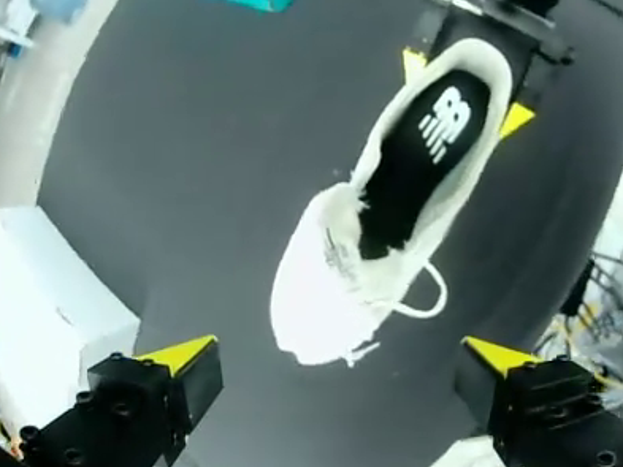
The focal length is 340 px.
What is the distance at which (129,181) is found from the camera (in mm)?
368

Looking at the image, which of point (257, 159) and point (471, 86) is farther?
point (257, 159)

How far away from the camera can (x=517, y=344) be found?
276 millimetres

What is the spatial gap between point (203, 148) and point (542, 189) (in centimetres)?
34.5

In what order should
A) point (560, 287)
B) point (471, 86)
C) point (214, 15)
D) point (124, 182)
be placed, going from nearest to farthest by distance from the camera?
point (471, 86) < point (560, 287) < point (214, 15) < point (124, 182)

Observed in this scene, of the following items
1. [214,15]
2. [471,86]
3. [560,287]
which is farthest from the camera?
[214,15]

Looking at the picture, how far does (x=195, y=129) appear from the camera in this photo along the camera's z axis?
0.338m

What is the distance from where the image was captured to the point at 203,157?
338 millimetres

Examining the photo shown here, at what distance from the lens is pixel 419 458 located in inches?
12.22

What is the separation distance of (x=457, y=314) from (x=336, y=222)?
15.8 cm

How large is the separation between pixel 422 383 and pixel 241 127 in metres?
0.319

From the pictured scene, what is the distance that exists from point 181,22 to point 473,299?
17.97 inches

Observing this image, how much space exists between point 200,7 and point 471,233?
1.319 ft

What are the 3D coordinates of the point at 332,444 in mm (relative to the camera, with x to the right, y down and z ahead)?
(18, 245, 334)

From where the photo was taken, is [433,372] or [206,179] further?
[206,179]

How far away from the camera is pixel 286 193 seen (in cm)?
31.9

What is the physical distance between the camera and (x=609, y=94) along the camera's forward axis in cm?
22.6

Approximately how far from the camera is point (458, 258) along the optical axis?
0.933ft

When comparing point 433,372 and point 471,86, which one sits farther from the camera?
point 433,372

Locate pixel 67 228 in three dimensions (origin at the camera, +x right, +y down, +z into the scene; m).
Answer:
(-0.372, -0.002, 0.409)

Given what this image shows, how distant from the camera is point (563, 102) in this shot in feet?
0.798

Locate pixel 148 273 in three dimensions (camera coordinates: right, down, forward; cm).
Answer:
(-19.8, 4.9, 37.0)

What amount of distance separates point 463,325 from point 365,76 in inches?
10.09
